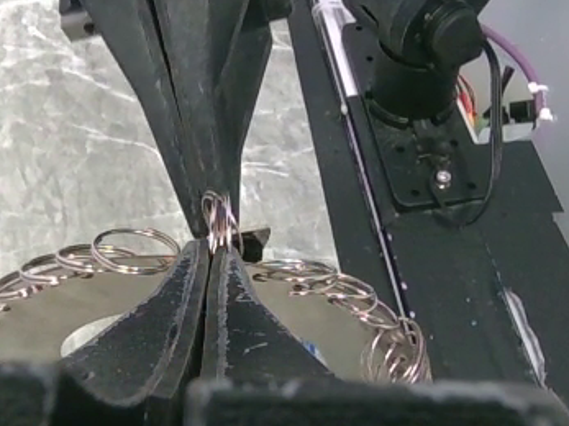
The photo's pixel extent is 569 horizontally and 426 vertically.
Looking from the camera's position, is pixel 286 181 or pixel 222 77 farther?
pixel 286 181

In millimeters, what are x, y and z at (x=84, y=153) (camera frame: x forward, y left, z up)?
(492, 157, 47)

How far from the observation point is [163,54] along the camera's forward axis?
0.159 meters

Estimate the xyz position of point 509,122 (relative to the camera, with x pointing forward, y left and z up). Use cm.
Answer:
(49.6, -17.0, 6.9)

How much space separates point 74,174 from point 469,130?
0.301 m

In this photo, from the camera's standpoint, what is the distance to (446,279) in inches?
16.65

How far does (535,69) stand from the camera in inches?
20.91

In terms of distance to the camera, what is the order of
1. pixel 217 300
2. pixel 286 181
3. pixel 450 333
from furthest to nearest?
pixel 286 181, pixel 450 333, pixel 217 300

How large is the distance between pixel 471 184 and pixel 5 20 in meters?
0.451

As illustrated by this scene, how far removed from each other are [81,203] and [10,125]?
0.365 feet

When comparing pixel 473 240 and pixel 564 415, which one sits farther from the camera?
pixel 473 240

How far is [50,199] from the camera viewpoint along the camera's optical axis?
0.467 metres

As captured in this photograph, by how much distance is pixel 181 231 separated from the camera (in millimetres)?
450

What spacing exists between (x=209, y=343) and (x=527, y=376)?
0.341 metres

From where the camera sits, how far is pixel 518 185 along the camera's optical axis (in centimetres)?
46.4

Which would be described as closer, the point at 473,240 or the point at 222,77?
the point at 222,77

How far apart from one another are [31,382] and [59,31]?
1.992 ft

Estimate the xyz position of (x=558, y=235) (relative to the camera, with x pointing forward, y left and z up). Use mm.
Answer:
(440, -182, -14)

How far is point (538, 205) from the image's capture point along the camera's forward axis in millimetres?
454

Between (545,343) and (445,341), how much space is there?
0.058 meters

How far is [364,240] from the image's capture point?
44.8 centimetres

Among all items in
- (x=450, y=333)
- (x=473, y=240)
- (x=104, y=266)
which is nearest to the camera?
(x=104, y=266)

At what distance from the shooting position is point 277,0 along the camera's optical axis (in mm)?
206
